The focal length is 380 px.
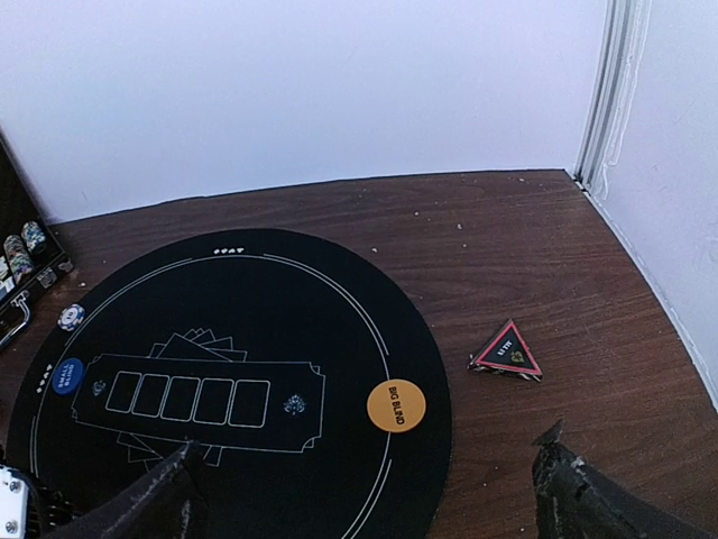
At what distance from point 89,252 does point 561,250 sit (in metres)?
0.673

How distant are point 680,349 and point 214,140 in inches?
25.78

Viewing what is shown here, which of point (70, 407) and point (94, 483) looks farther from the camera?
point (70, 407)

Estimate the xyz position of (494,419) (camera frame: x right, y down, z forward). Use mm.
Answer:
(108, 127, 287)

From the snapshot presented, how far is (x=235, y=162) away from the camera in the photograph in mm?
537

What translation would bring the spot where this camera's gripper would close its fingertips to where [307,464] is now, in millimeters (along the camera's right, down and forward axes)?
(-46, 101, 178)

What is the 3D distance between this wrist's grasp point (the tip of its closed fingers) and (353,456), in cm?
20.4

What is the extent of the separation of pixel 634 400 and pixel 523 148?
0.408 m

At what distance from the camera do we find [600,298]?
0.365 metres

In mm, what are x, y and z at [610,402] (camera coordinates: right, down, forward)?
(222, 123, 279)

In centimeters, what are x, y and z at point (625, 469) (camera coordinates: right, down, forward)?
(21.7, 16.9, 23.4)

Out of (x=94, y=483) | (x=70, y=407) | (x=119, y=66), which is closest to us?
(x=94, y=483)

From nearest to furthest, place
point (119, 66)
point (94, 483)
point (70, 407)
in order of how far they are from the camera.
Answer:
point (94, 483) → point (70, 407) → point (119, 66)

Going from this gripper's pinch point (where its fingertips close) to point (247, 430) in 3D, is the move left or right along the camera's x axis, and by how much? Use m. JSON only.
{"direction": "left", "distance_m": 0.101}

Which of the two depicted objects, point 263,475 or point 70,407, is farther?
point 70,407

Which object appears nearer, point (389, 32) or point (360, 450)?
point (360, 450)

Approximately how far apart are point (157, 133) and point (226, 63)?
15.5cm

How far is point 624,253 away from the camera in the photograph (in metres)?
0.410

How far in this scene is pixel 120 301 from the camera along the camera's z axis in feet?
1.332

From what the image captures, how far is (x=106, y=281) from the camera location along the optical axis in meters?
0.436

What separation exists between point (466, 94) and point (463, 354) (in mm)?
356

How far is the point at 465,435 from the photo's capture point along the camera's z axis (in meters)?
0.280

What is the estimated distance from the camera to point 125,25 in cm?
37.0

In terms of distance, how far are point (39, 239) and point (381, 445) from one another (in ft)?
2.008

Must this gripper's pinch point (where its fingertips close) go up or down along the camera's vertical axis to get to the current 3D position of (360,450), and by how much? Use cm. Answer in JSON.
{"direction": "down", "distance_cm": 9.0}

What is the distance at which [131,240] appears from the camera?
49.8cm

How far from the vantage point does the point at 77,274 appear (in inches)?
17.84
